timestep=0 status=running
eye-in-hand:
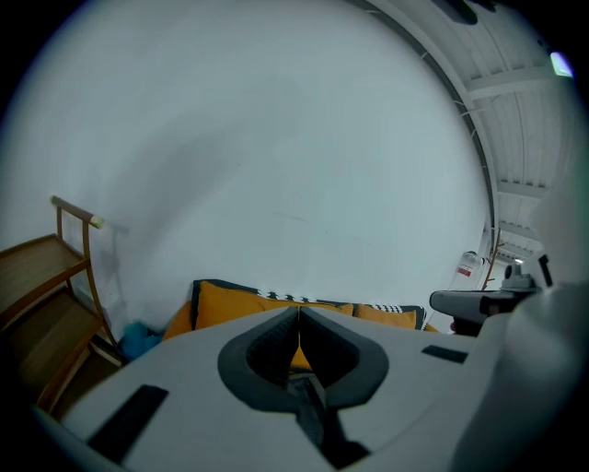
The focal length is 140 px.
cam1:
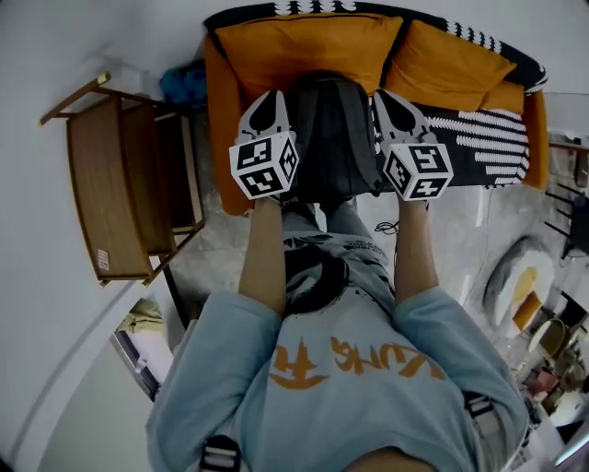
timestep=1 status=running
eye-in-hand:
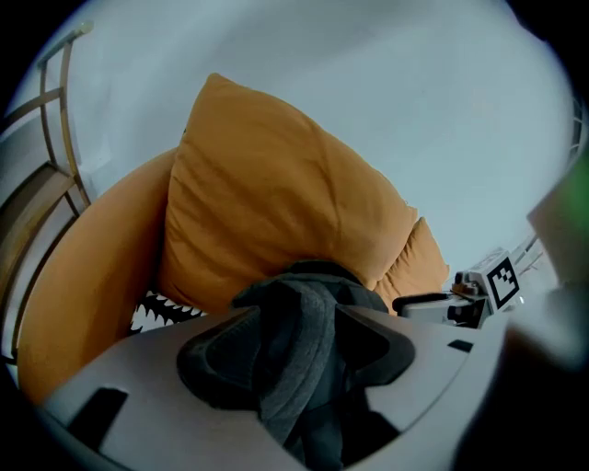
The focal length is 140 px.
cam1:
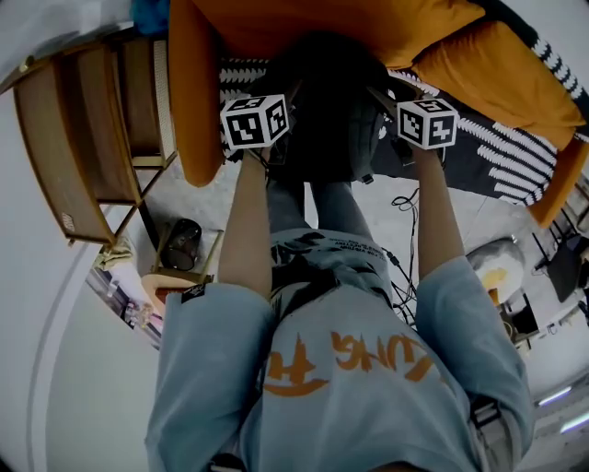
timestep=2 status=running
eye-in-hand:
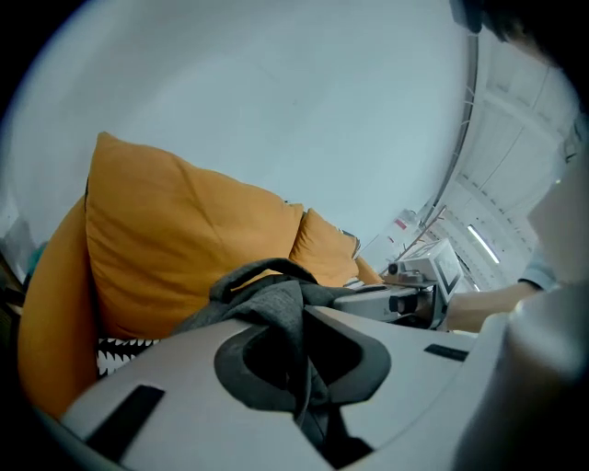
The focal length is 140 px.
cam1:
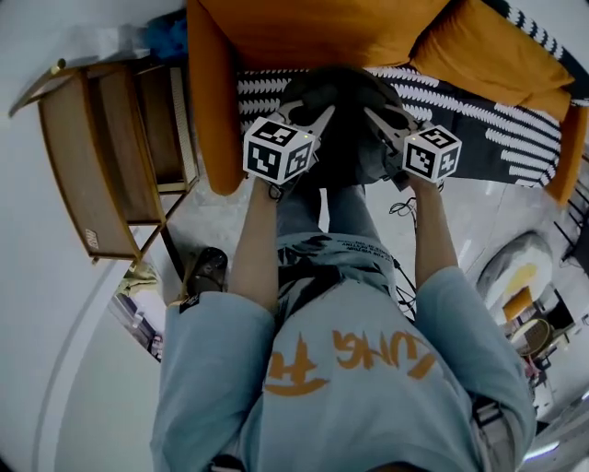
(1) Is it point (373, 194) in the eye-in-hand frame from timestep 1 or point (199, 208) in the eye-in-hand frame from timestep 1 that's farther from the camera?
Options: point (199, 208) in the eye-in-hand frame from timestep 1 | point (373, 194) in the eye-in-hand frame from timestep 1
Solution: point (373, 194) in the eye-in-hand frame from timestep 1
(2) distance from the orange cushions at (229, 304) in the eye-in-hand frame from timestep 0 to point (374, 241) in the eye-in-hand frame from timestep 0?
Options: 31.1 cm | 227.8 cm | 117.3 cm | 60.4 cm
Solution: 60.4 cm
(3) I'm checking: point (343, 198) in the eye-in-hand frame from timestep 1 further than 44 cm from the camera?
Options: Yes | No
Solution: No
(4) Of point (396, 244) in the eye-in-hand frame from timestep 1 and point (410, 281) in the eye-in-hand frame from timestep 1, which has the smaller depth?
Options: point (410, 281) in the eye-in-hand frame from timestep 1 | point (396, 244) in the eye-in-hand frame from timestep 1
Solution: point (396, 244) in the eye-in-hand frame from timestep 1
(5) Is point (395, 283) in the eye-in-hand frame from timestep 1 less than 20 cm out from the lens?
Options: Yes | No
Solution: No
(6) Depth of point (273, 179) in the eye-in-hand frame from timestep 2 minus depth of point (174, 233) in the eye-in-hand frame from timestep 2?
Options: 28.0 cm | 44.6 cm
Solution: 28.0 cm
